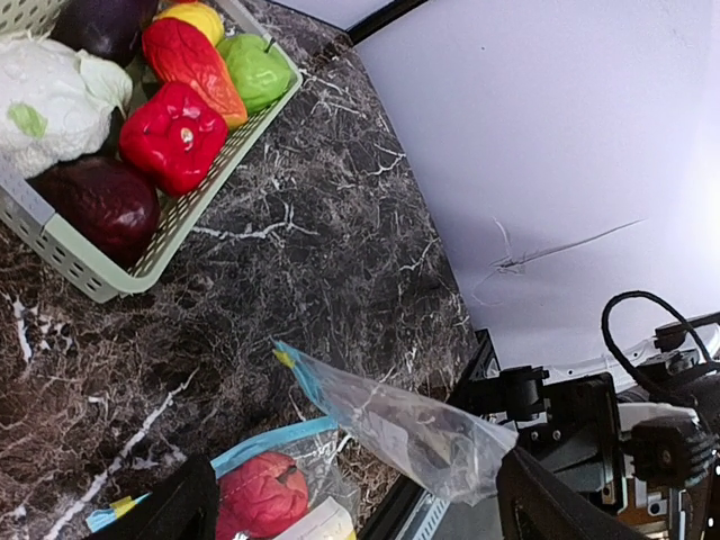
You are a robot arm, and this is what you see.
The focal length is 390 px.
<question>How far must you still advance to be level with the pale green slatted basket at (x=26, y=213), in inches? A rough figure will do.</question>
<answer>Approx. 3 inches</answer>
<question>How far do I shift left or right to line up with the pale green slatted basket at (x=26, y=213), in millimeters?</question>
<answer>Left: 158 millimeters</answer>
